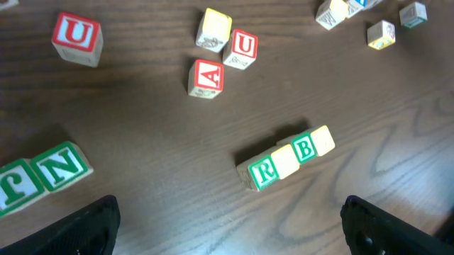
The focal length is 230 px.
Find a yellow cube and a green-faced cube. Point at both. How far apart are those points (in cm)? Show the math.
Yellow cube: pixel (381, 31), depth ≈ 36.8 cm
Green-faced cube: pixel (60, 166), depth ≈ 17.3 cm
Gap in the image plane ≈ 41.8 cm
Depth gap = 36.8 - 17.3 = 19.5 cm
Distance = sqrt(gap in the image plane^2 + depth gap^2) = sqrt(41.8^2 + 19.5^2) = 46.1 cm
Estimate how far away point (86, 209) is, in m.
0.078
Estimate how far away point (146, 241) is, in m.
0.215
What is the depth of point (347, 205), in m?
0.092
